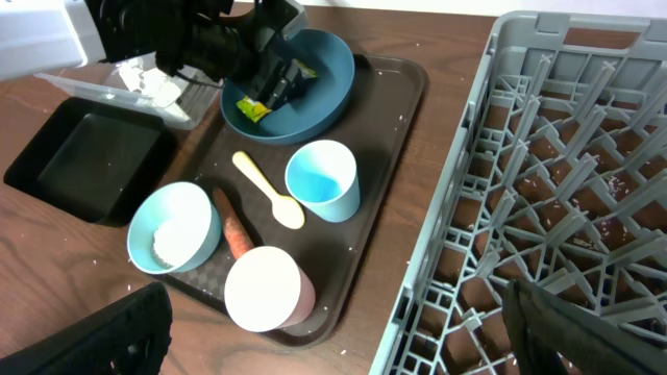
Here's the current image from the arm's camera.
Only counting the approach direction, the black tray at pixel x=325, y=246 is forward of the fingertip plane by 26.7 cm.
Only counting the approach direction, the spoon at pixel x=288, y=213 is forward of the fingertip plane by 30.5 cm.
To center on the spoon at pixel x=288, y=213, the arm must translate left.
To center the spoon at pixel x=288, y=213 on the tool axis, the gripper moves 5.6 cm to the left and 13.9 cm down.
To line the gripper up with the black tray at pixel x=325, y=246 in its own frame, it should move 0.7 cm to the left and 16.2 cm down.
